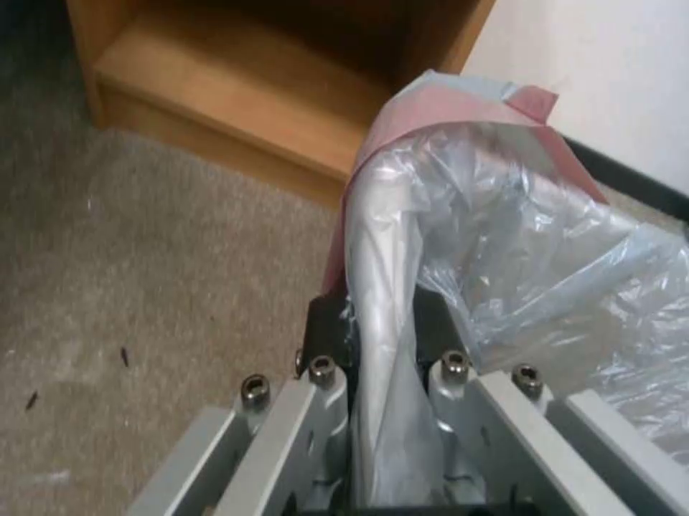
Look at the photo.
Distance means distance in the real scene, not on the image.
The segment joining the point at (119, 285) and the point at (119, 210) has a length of 75 mm.
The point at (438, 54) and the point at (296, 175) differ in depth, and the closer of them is the point at (438, 54).
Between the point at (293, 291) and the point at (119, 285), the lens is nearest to the point at (119, 285).
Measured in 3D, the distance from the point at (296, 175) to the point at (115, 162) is 220 mm.
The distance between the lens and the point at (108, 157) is 420 mm.
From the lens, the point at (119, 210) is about 398 mm away.
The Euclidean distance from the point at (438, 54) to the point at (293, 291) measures 266 mm.
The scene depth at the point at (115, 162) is 421 mm.
